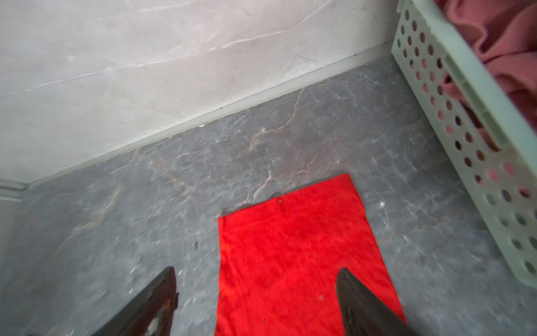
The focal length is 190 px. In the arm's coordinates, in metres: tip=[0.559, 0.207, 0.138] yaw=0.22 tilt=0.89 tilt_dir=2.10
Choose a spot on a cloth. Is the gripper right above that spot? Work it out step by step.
Cloth: at (289, 240)
Where the gripper would land: (295, 259)
Gap right in the image ≈ -0.005 m
Gap up in the image ≈ 0.018 m
Image right, in the arm's axes = (cos(yaw), sin(yaw)) = (cos(0.22), sin(0.22)) = (0.976, 0.218)
Image up, in the arm's axes = (-sin(yaw), cos(yaw)) = (-0.218, 0.976)
Move = gap right · image right + gap up · image up = -0.005 · (0.976, 0.218) + 0.018 · (-0.218, 0.976) = (-0.009, 0.016) m
Goal = tip + move = (0.559, 0.207) + (-0.009, 0.016) = (0.550, 0.223) m
Length of the move = √((-0.009)² + 0.016²) = 0.018 m
Lined up (within 0.02 m)? 0.018 < 0.02, so yes
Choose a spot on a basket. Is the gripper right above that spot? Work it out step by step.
Basket: at (431, 51)
Where the gripper would land: (295, 259)
Gap right in the image ≈ 0.138 m
Gap up in the image ≈ 0.156 m
Image right, in the arm's axes = (cos(yaw), sin(yaw)) = (cos(0.22), sin(0.22)) = (0.976, 0.218)
Image up, in the arm's axes = (-sin(yaw), cos(yaw)) = (-0.218, 0.976)
Move = gap right · image right + gap up · image up = 0.138 · (0.976, 0.218) + 0.156 · (-0.218, 0.976) = (0.101, 0.182) m
Goal = tip + move = (0.559, 0.207) + (0.101, 0.182) = (0.660, 0.389) m
Length of the move = √(0.101² + 0.182²) = 0.208 m
Lined up (within 0.02 m)? 0.208 ≥ 0.02, so no
